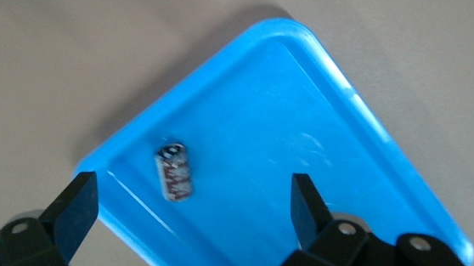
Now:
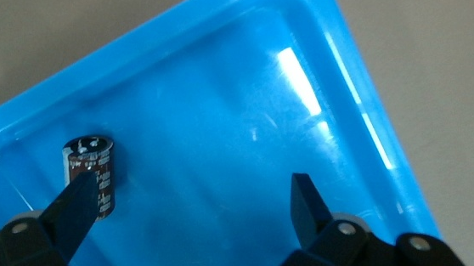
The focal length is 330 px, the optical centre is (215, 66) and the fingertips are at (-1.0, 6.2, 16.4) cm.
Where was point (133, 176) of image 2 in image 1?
[202, 167]
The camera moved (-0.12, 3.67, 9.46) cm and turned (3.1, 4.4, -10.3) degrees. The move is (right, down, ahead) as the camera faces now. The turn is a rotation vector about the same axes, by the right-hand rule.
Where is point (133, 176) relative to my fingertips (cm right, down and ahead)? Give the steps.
In image 1: (202, 167)
Lens distortion: small
Corrected for the turn = (202, 167) rotated by (-3.1, -4.4, 10.3) degrees = (156, 181)
Parallax in x = 156 − 133 = 23 px
Pixels from centre = 156 − 215 = -59 px
Depth = (focal length × move right − pixels from centre × move ahead) ÷ parallax = (330 × (-0.12) − (-59) × 9.46) ÷ 23 = (-39.6 − (-558.14)) ÷ 23 = 518.54 ÷ 23 = 22.5 cm
Right of the camera = (x − centre x) × depth ÷ focal length = (133 − 215) × 22.5 ÷ 330 = -5.6 cm
Down from the camera = (y − centre y) × depth ÷ focal length = (176 − 66) × 22.5 ÷ 330 = 7.5 cm
From the fingertips = (right, down, depth) − fingertips = (-5.6, 7.5, 22.5) − (-1.0, 6.2, 16.4) = (-4.6, 1.3, 6.1) cm
Between the fingers? no
